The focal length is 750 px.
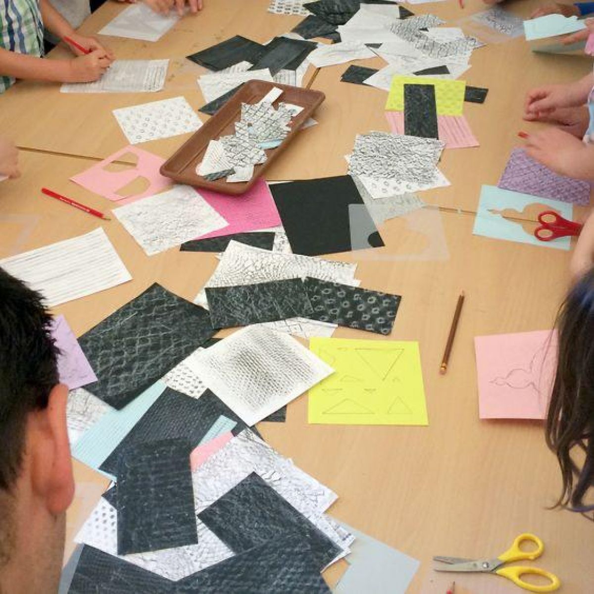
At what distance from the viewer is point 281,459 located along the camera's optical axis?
1.01 metres

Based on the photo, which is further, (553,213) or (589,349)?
(553,213)

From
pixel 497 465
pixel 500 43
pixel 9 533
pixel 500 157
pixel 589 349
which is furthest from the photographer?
pixel 500 43

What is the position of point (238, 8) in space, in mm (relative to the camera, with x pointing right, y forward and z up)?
(-163, 2084, 806)

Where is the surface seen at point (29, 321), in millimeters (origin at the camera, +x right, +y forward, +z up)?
(-242, 674, -23)

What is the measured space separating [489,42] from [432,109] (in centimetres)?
38

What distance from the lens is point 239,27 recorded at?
199cm

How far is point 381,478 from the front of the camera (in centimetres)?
99

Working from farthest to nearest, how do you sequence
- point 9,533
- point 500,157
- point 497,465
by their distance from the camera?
point 500,157 > point 497,465 > point 9,533

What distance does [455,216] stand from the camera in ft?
4.57

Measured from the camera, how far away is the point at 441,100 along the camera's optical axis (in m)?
1.69

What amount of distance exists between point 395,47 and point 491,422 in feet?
3.76

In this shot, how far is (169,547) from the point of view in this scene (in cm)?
92

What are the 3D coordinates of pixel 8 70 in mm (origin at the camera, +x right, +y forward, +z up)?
(-676, 1748, 531)

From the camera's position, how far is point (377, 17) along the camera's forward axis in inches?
78.5

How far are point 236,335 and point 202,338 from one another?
0.05m

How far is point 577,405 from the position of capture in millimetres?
881

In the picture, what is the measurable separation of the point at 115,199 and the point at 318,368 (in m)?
0.59

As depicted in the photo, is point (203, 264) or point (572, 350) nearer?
point (572, 350)

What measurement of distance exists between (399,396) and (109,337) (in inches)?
18.3

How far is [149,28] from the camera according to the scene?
1991mm

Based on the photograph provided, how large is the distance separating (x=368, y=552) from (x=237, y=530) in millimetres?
165

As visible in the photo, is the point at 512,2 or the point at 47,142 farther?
the point at 512,2
